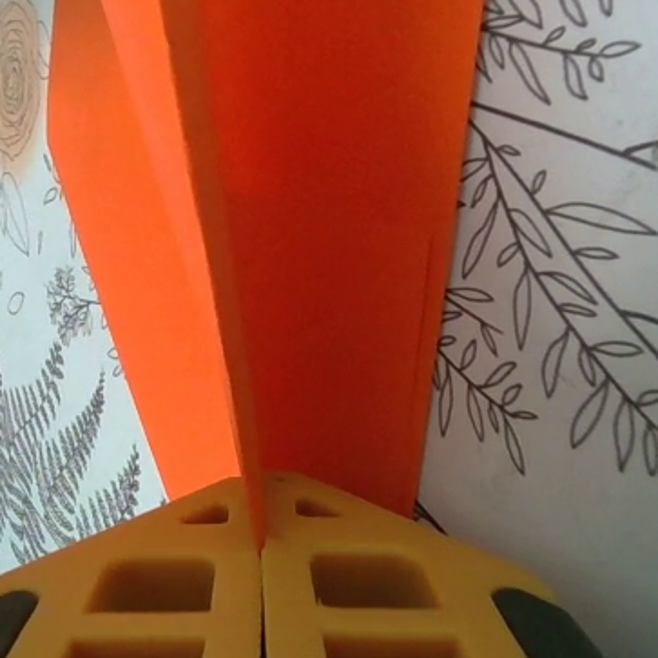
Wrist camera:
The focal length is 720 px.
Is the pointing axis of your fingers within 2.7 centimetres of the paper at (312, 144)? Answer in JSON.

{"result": false}

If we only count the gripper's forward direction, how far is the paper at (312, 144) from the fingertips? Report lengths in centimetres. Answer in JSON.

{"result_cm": 1.0}

